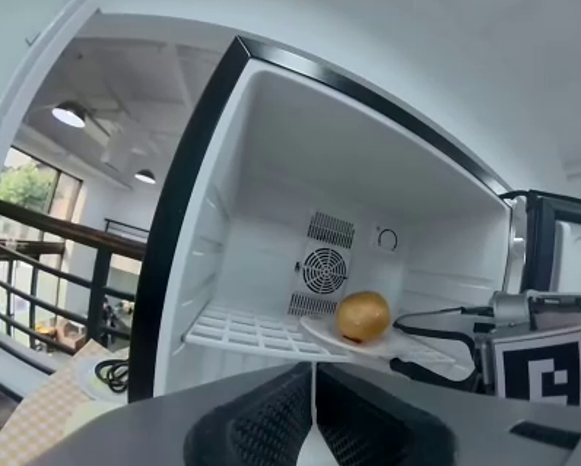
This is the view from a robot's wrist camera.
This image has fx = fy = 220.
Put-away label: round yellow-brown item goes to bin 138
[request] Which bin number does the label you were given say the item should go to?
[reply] The label says the item should go to bin 138.
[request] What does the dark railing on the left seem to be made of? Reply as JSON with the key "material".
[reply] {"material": "metal"}
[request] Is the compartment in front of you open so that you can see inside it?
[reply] Yes, it's open
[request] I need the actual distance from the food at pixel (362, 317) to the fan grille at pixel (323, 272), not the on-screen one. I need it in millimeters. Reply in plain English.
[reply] Just about 144 mm.
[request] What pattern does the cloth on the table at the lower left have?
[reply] Checkered
